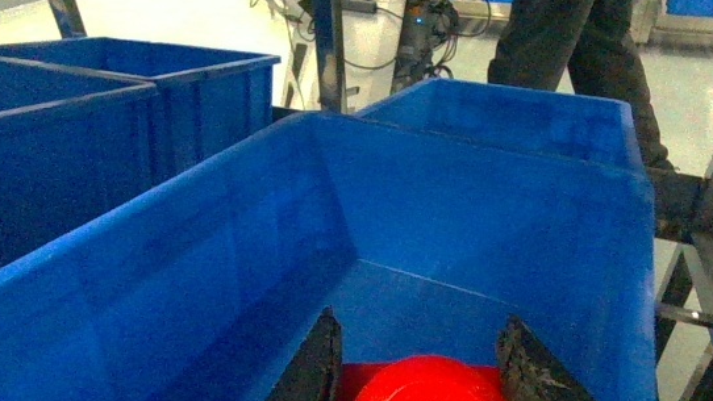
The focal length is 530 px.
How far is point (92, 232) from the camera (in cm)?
32.4
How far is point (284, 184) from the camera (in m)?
0.515
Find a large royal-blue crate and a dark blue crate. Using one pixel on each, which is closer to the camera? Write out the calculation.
Large royal-blue crate: at (108, 360), depth ≈ 35.3 cm
Dark blue crate: at (550, 130), depth ≈ 87.3 cm
Depths: 35.3 < 87.3
Closer: large royal-blue crate
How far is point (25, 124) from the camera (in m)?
0.549
